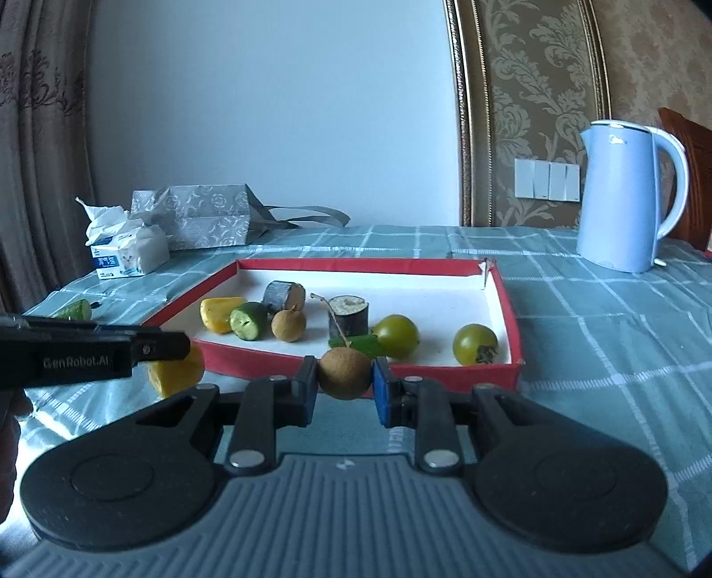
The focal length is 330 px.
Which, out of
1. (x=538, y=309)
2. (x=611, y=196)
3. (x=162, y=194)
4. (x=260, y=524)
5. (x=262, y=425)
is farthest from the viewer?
(x=162, y=194)

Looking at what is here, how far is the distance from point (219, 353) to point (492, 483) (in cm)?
22.7

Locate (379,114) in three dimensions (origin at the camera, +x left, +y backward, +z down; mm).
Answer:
(-85, -716, -400)

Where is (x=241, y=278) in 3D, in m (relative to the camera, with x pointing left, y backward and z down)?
(0.136, -0.425, -0.006)

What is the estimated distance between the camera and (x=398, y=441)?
18.1cm

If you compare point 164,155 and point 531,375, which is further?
point 164,155

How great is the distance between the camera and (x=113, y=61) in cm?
77.6

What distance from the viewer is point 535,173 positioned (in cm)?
63.5

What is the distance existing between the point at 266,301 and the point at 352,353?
204mm

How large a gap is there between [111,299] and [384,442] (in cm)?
45.0

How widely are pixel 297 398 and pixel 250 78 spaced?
90.2 centimetres

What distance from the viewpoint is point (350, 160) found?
2.537 feet

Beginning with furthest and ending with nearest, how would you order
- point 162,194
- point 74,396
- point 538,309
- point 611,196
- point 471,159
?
point 471,159, point 162,194, point 611,196, point 538,309, point 74,396

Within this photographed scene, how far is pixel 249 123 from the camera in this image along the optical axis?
790 millimetres

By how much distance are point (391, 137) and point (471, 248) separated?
0.379 metres

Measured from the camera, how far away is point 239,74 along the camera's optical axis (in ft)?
2.432

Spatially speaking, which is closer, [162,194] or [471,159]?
[162,194]

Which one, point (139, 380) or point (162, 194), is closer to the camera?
point (139, 380)

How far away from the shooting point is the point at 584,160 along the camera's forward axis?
0.597 m

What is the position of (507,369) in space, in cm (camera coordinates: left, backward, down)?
(-10.0, -18.1, 5.3)

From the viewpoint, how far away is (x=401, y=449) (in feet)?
0.575

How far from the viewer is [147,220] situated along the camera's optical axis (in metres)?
0.547

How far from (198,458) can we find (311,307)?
297mm
